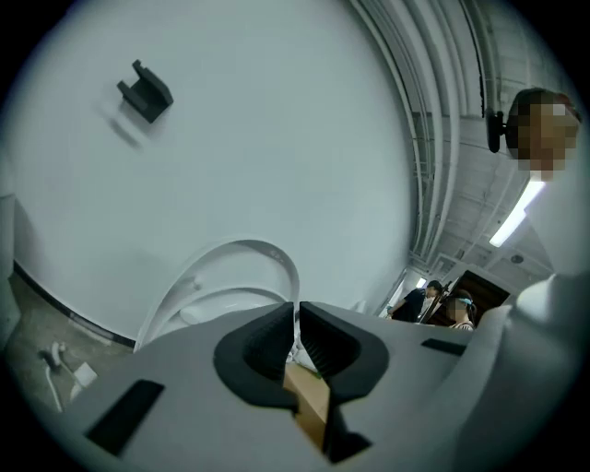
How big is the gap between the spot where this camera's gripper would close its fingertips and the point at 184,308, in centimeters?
31.3

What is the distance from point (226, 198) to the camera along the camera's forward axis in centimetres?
38.6

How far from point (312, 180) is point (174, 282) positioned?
55.9 centimetres

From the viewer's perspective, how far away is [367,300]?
1.74 metres

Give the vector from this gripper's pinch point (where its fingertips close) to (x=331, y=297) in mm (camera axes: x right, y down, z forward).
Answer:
(286, 441, 919)

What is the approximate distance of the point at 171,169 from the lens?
272 millimetres

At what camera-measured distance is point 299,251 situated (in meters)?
0.65

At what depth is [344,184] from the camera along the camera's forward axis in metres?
0.69

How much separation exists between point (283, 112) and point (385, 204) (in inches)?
42.71

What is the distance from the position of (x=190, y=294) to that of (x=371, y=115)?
121.0 cm

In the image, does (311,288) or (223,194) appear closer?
(223,194)

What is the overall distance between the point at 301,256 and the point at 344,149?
58.4 centimetres

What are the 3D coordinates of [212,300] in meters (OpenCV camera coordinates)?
(-0.195, 0.158, 0.286)

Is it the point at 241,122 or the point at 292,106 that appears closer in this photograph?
the point at 241,122

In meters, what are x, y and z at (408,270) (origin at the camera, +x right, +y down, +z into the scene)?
(3.167, 0.981, 3.148)

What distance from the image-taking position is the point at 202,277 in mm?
265

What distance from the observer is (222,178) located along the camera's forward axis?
0.36 m

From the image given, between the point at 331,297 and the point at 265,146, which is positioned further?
the point at 331,297

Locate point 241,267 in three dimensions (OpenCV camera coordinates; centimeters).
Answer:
(-12.7, 7.9, 32.1)

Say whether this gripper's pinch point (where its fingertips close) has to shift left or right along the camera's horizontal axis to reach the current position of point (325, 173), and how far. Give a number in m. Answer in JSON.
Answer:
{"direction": "right", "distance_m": 0.134}

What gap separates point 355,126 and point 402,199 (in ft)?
3.70

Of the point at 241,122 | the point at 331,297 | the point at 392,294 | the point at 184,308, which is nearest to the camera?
the point at 184,308

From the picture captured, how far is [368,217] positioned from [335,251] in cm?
38.8

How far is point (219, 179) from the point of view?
357 millimetres

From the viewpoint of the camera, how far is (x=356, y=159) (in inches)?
27.20

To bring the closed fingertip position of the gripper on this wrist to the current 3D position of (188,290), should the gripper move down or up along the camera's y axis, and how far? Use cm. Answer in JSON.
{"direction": "down", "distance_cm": 6.9}

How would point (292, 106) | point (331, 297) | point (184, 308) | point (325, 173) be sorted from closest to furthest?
1. point (184, 308)
2. point (292, 106)
3. point (325, 173)
4. point (331, 297)
